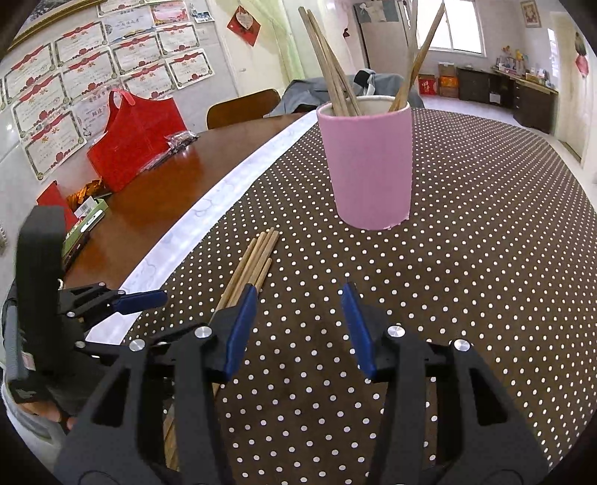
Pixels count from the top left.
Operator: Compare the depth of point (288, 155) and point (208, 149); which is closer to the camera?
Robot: point (288, 155)
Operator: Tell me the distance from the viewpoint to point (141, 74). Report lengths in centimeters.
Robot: 70.0 centimeters
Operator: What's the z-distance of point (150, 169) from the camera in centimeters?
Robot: 65.9 centimeters
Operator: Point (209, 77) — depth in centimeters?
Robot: 105.3 centimeters
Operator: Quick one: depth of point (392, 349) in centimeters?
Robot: 6.9 centimeters
